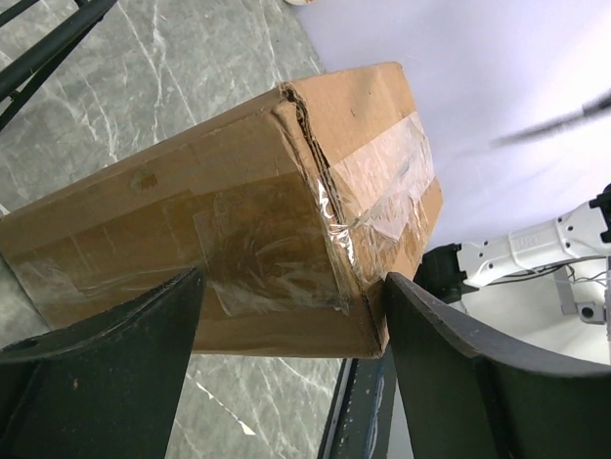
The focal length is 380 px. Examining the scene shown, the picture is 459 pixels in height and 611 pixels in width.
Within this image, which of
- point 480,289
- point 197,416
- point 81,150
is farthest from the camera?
point 480,289

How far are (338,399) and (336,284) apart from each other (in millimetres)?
412

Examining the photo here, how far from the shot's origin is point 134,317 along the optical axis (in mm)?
94

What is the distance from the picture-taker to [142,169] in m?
0.150

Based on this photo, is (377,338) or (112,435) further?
(377,338)

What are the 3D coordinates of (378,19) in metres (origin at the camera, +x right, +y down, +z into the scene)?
(0.130, -0.372, 0.676)

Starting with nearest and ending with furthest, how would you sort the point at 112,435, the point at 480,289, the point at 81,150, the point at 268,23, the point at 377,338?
the point at 112,435
the point at 377,338
the point at 81,150
the point at 268,23
the point at 480,289

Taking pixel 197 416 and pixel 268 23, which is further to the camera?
pixel 268 23

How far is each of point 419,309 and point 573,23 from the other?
735 millimetres

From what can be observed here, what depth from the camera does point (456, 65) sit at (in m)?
0.695

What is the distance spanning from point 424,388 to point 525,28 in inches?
28.93

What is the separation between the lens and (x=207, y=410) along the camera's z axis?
0.323 metres

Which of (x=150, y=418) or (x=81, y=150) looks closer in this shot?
(x=150, y=418)

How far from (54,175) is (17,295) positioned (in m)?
0.086

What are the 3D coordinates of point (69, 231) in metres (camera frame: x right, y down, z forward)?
(-0.116, 0.001, 0.187)

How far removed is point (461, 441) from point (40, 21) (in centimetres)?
37.4

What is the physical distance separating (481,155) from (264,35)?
0.502m

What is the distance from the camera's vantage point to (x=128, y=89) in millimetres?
339

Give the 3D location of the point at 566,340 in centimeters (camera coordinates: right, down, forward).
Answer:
(78.0, 33.0, 112.5)

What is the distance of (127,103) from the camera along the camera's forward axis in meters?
0.335

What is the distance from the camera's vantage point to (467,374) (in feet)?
0.229

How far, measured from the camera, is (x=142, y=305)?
103 millimetres

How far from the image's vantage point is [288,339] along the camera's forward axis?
149mm
